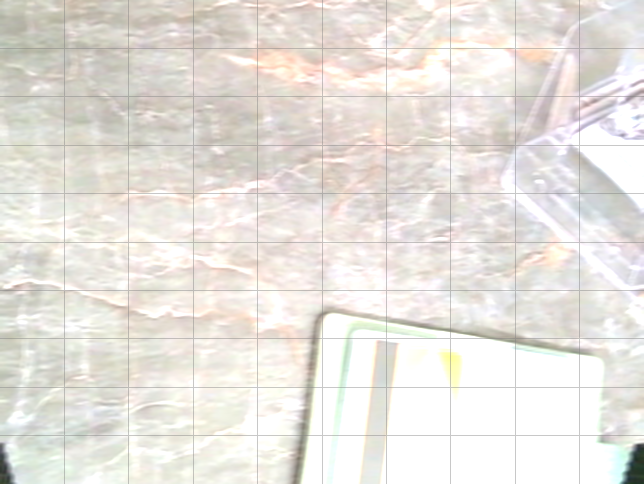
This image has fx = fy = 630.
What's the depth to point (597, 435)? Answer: 311 millimeters
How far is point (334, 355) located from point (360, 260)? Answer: 41 millimeters
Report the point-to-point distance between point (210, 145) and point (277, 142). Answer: 28 millimeters
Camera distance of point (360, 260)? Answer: 262 millimeters
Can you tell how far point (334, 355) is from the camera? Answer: 251 millimeters
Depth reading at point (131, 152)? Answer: 222 millimeters
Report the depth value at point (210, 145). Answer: 236 millimeters
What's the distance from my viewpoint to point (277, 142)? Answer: 249 millimeters
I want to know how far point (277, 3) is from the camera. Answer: 252 millimeters
